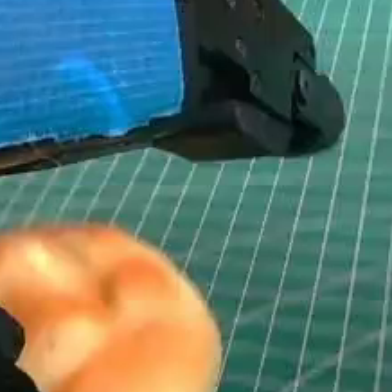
Q1. How far does the spot at pixel (254, 383) lie from the point of view of this shot (mm)?
A1. 170 mm

Q2. How far does the spot at pixel (355, 95) lie from the point of view of this shot (mm)?
A2. 253 mm

Q3. How far does the spot at pixel (230, 317) lie from the point of view of this shot (mm)?
A3. 186 mm

Q4. How far does the spot at pixel (130, 229) lie from the point of view of this shot (mm)?
A4. 216 mm

Q5. How far does the spot at pixel (171, 177) lie from the point of view of this shot (mm)?
A5. 232 mm

